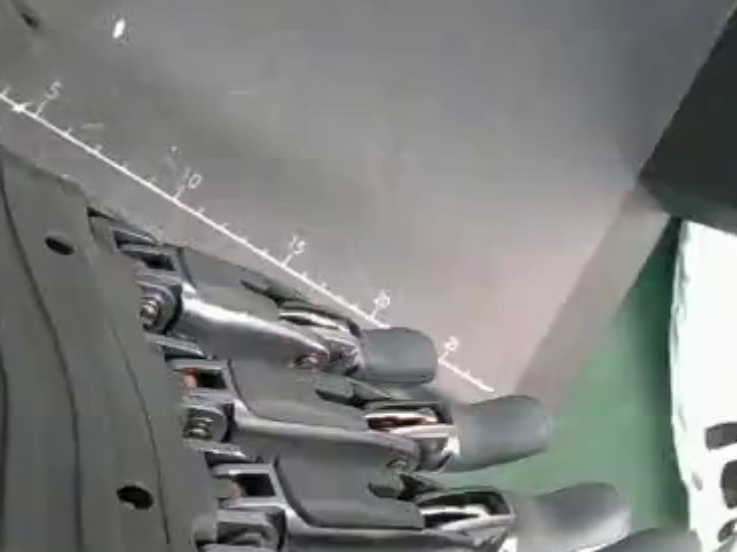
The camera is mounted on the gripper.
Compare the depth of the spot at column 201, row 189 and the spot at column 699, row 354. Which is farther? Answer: the spot at column 699, row 354
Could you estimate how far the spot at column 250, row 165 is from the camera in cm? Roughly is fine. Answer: 31 centimetres
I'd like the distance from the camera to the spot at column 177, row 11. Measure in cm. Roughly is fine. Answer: 28 centimetres
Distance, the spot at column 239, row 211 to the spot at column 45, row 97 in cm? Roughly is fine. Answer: 7 centimetres
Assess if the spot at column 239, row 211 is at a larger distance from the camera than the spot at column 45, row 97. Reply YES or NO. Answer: YES
